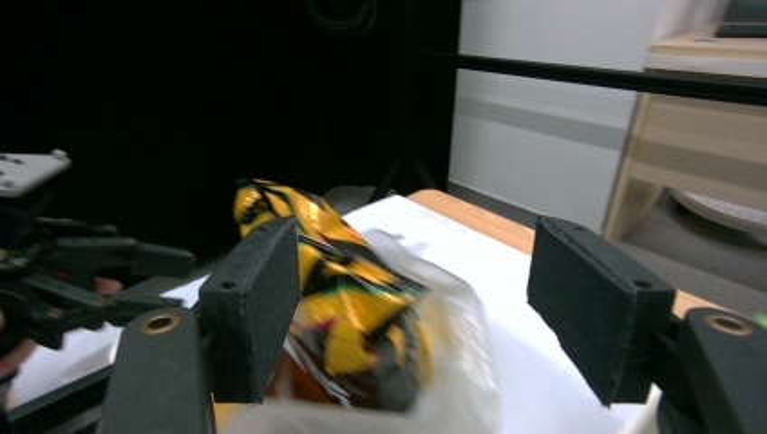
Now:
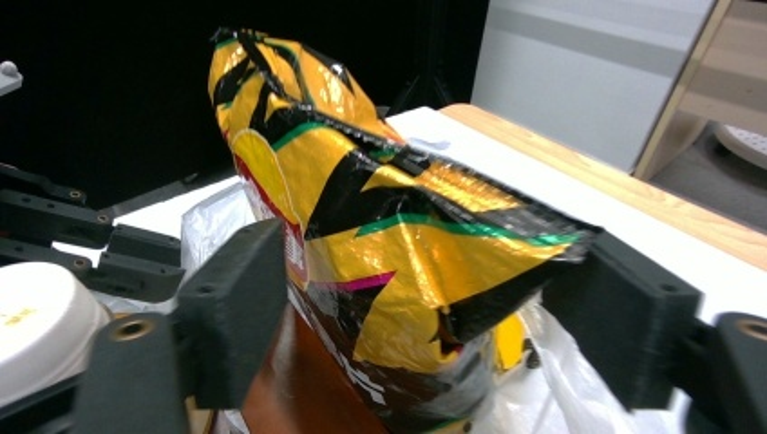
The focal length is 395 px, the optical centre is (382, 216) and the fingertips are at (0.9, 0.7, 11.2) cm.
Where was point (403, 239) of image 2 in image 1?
[342, 298]
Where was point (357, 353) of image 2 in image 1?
[327, 367]
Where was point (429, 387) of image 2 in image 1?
[371, 384]
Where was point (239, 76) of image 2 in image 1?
[254, 207]
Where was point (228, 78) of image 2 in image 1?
[248, 209]
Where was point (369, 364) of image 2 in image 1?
[335, 373]
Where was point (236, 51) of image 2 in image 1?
[252, 194]
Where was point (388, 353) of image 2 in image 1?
[342, 360]
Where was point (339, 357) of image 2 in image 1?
[320, 377]
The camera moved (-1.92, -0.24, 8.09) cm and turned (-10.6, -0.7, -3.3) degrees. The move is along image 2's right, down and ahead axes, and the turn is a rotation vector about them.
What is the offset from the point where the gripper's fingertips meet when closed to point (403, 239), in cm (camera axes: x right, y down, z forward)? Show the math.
In image 1: (342, 298)
Lens distortion: small
Corrected for the turn = (342, 298) rotated by (10.6, 0.7, 3.3) degrees = (345, 222)
Parallax in x = 345 − 403 = -58 px
Pixels from centre = 345 − 382 = -37 px
Depth = (focal length × move right − pixels from centre × move ahead) / parallax = (395 × (-1.92) − (-37) × 8.09) / (-58) = (-758.4 − (-299.33)) / (-58) = -459.07 / (-58) = 7.9 cm
Right of the camera = (x − centre x) × depth / focal length = (403 − 382) × 7.9 / 395 = 0.4 cm
Down from the camera = (y − centre y) × depth / focal length = (239 − 216) × 7.9 / 395 = 0.5 cm
From the fingertips = (right, down, depth) − fingertips = (0.4, 0.5, 7.9) − (0.9, 0.7, 11.2) = (-0.5, -0.2, -3.3) cm
Would closing now pinch that exact spot? maybe
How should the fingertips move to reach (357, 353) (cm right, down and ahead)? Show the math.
In image 1: (327, 367)
Lens distortion: small
Corrected for the turn = (327, 367) rotated by (10.6, 0.7, 3.3) degrees = (328, 285)
Parallax in y = 285 − 353 = -68 px
Pixels from centre = 285 − 216 = 69 px
Depth = (focal length × move down − pixels from centre × move ahead) / parallax = (395 × (-0.24) − 69 × 8.09) / (-68) = (-94.8 − 558.21) / (-68) = -653.01 / (-68) = 9.6 cm
Right of the camera = (x − centre x) × depth / focal length = (357 − 382) × 9.6 / 395 = -0.6 cm
Down from the camera = (y − centre y) × depth / focal length = (353 − 216) × 9.6 / 395 = 3.3 cm
From the fingertips = (right, down, depth) − fingertips = (-0.6, 3.3, 9.6) − (0.9, 0.7, 11.2) = (-1.5, 2.6, -1.6) cm
Would closing now pinch that exact spot? no
